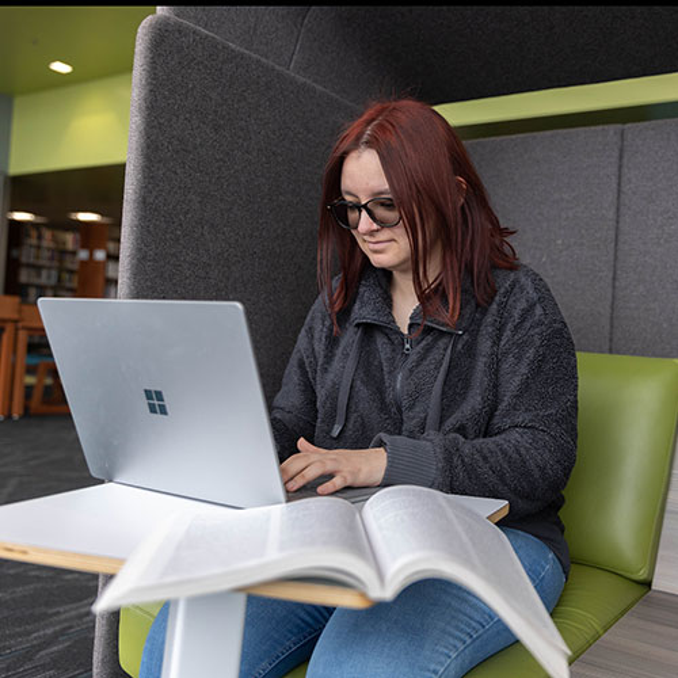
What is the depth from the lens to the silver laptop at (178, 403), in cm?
69.2
